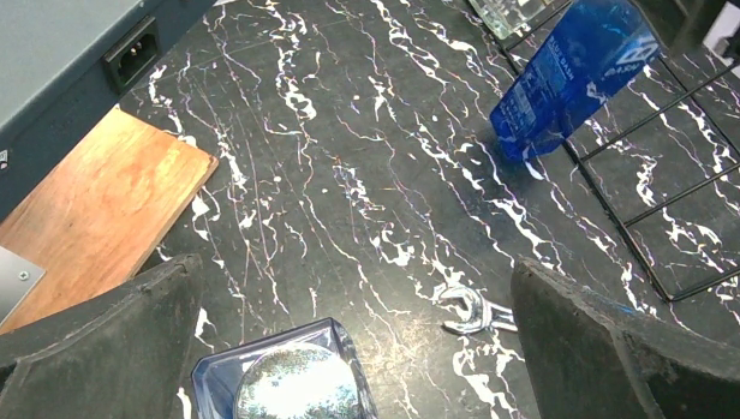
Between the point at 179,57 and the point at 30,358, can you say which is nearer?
the point at 30,358

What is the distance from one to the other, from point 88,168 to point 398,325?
327mm

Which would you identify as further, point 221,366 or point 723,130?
point 723,130

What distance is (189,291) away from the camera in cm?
14.1

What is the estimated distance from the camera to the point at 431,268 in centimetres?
49.6

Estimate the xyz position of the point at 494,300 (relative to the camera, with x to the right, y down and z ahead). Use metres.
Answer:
(0.116, 0.085, 0.487)

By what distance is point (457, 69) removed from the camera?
0.621 meters

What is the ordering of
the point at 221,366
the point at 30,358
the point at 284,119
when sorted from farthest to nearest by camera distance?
the point at 284,119
the point at 221,366
the point at 30,358

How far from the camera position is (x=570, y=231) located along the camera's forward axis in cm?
53.4

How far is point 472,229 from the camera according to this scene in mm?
521

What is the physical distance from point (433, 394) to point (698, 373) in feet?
1.299

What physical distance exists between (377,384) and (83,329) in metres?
0.379

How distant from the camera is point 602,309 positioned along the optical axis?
0.338ft

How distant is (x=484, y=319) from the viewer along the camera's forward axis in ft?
1.565

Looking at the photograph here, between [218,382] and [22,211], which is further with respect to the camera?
[22,211]

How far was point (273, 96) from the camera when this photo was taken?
22.41 inches

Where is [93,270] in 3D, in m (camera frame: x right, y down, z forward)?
(-0.240, 0.053, 0.444)

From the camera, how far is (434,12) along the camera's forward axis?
66.2cm

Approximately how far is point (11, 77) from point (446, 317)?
381 mm

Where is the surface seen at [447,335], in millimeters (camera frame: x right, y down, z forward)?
(69, 113, 467)

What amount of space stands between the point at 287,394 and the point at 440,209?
40.4cm

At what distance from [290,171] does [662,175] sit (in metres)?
0.412

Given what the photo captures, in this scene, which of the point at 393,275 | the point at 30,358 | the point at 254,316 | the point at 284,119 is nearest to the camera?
the point at 30,358
